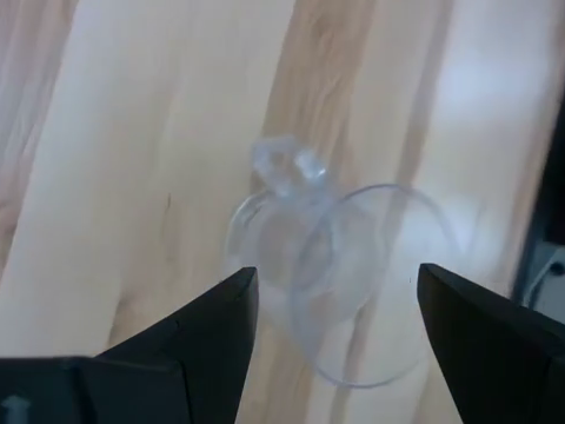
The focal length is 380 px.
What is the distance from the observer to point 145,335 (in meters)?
0.067

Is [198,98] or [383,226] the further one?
[383,226]

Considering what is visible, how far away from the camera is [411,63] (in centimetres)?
22.9

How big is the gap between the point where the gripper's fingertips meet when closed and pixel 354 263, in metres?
0.122

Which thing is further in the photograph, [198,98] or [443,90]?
[443,90]

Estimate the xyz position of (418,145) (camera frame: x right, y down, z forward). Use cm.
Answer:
(8.6, -4.2, 23.8)

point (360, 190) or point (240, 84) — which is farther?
point (360, 190)

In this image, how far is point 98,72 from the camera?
16.1 cm

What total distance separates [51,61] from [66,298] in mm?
97

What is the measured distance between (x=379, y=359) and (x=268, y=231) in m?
0.120

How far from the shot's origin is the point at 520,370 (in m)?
0.061

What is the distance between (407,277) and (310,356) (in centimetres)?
8.2

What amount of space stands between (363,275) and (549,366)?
177 mm

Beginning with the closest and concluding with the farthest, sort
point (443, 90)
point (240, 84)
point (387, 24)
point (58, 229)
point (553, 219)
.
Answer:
point (58, 229)
point (240, 84)
point (387, 24)
point (443, 90)
point (553, 219)

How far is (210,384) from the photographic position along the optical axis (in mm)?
68

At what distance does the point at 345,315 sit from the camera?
0.748 ft

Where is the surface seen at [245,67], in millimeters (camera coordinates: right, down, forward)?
(-18, -70, 187)

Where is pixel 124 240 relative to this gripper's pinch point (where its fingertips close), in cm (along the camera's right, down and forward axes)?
(-8.6, -0.7, 6.4)

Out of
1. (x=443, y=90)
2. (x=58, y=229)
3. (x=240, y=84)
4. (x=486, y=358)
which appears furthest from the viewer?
(x=443, y=90)

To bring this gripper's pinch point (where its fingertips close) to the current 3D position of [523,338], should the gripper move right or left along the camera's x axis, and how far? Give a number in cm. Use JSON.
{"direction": "right", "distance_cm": 2.5}

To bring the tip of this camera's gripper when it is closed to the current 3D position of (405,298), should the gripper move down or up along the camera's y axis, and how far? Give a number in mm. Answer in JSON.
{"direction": "down", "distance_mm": 37}

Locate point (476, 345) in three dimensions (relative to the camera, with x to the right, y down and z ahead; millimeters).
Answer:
(39, 27, 74)

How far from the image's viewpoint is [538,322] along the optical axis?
0.220ft

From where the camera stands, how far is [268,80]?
0.192m

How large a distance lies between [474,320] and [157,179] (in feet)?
0.471

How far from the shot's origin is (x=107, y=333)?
0.570ft

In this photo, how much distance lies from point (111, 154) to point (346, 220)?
0.417ft
